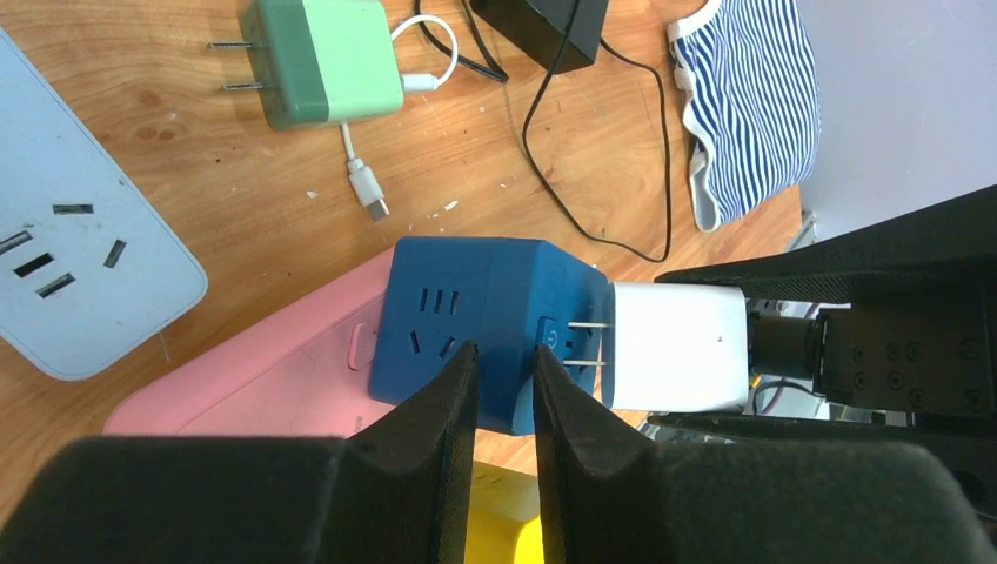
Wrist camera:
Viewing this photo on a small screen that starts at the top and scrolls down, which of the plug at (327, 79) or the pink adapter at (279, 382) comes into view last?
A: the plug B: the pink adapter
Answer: B: the pink adapter
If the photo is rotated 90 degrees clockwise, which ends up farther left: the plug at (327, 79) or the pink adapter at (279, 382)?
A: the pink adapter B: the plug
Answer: A: the pink adapter
